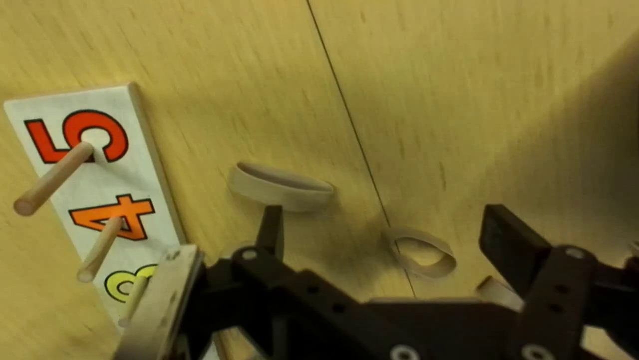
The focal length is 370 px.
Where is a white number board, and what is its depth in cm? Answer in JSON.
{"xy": [142, 172], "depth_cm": 18.1}
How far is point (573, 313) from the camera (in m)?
0.086
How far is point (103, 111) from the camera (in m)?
0.166
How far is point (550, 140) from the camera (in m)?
0.211
